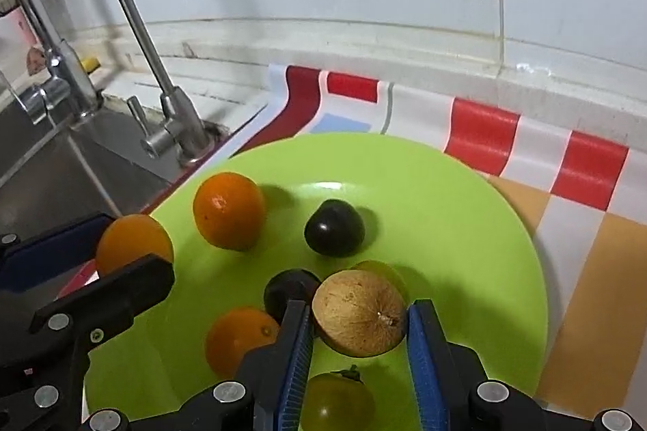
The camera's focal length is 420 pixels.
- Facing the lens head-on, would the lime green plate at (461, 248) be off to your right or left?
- Left
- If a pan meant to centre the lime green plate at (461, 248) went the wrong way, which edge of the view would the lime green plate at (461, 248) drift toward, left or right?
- Right
